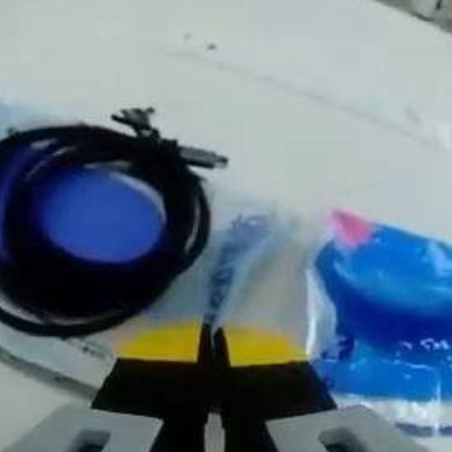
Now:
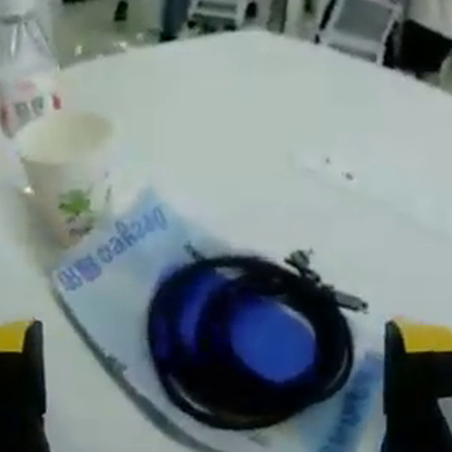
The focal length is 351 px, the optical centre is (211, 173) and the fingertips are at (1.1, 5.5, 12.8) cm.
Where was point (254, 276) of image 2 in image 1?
[77, 143]
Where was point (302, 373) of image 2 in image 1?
[146, 254]
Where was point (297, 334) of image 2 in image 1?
[139, 206]
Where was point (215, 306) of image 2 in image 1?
[23, 182]
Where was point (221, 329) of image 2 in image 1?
[29, 207]
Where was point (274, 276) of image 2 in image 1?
[102, 140]
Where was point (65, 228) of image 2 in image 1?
out of view
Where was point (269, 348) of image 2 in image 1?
[99, 226]
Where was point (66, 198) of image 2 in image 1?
out of view
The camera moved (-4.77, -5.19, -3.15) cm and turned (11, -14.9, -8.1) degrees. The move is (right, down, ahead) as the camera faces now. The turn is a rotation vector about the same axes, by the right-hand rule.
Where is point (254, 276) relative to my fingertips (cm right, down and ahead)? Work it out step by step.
Same point in image 1: (77, 143)
Lens distortion: too large to triangulate
Depth ≈ 20.9 cm
Right of the camera ≈ 2.7 cm
Down from the camera ≈ 6.3 cm
Offset = (right, down, depth) − fingertips = (2.7, 6.3, 20.9) − (1.1, 5.5, 12.8) = (1.6, 0.8, 8.1) cm
Would closing now pinch that exact spot? no
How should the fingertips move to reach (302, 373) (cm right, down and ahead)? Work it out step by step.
Same point in image 1: (146, 254)
Lens distortion: too large to triangulate
Depth ≈ 16.2 cm
Right of the camera ≈ 4.9 cm
Down from the camera ≈ 10.8 cm
Offset = (right, down, depth) − fingertips = (4.9, 10.8, 16.2) − (1.1, 5.5, 12.8) = (3.8, 5.3, 3.4) cm
Would closing now pinch that exact spot? no
